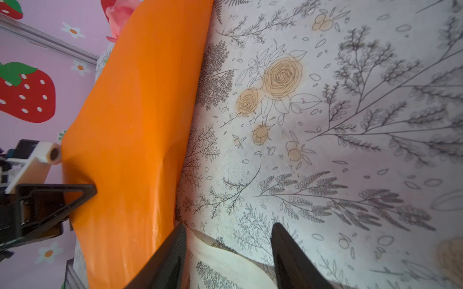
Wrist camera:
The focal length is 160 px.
Find the gripper displacement, left-right and up-down in the camera view, that aligns it with the cream ribbon near (225, 265).
0.2 centimetres to the left, 10.2 centimetres down

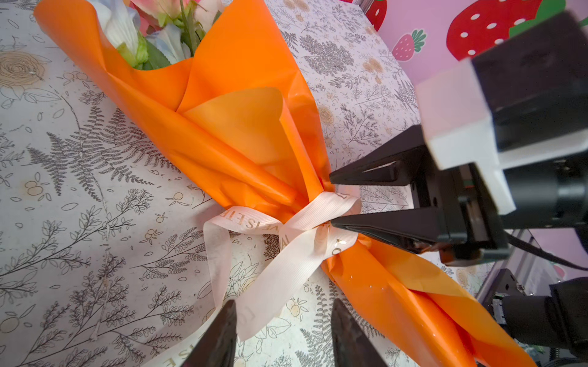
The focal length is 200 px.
Find the gripper displacement, left-right and up-down in the camera view, that aligns it with the pink-white fake-flower bouquet near (166, 35).
11.2 centimetres to the left, 12.6 centimetres up

